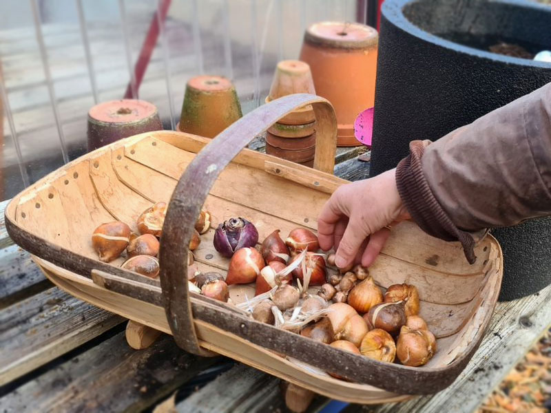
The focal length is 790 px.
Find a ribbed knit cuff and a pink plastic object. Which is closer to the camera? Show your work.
Ribbed knit cuff: at (428, 202), depth ≈ 75.7 cm
Pink plastic object: at (364, 126), depth ≈ 116.2 cm
Compare the depths: 75.7 < 116.2
Closer to the camera: ribbed knit cuff
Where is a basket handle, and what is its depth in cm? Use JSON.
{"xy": [200, 188], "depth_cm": 69.5}
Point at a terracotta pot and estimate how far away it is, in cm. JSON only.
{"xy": [343, 69], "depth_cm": 123.7}
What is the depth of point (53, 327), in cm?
84.6
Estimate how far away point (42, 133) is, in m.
1.47
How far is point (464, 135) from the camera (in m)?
0.76
